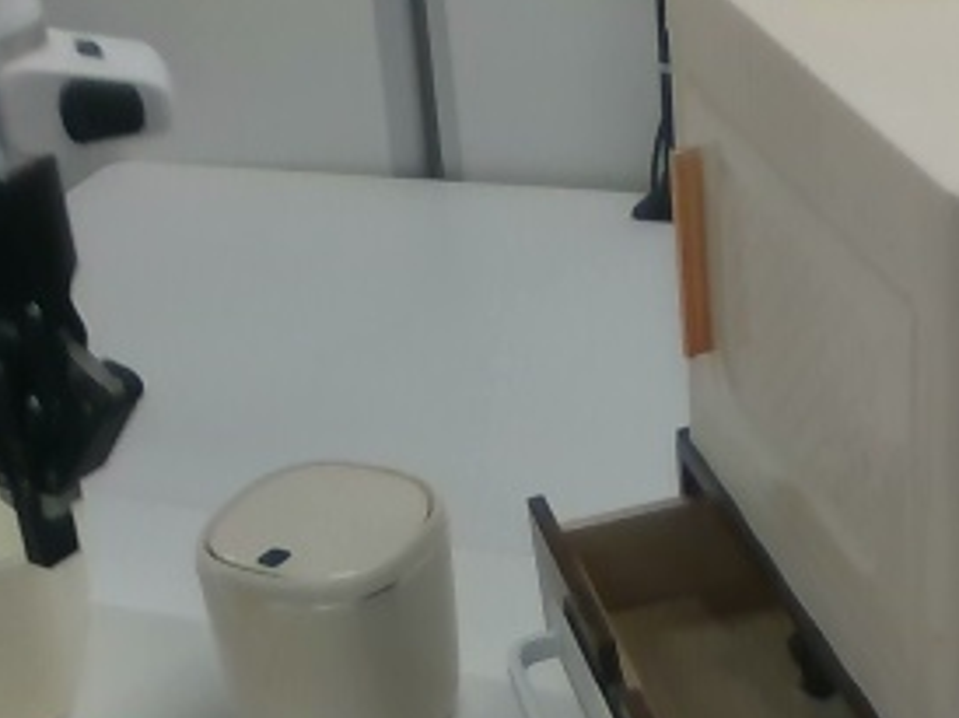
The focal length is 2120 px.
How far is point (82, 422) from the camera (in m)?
0.860
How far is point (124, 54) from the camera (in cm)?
82.8
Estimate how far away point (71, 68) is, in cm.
80.5
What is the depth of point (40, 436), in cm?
88.9
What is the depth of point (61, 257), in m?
0.851
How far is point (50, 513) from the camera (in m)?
0.910
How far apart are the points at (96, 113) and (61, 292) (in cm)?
7.5
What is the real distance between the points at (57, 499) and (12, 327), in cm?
8.2
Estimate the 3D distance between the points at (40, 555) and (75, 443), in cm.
7.2
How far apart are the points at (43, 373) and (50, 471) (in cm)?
4.5
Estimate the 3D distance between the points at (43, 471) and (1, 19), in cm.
19.1
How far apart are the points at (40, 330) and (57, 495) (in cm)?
8.3
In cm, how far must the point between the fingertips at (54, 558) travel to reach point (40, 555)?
1.3
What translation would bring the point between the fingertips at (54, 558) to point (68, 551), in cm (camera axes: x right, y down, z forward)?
0.8, -0.2, -1.3
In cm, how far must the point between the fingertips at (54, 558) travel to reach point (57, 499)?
3.6
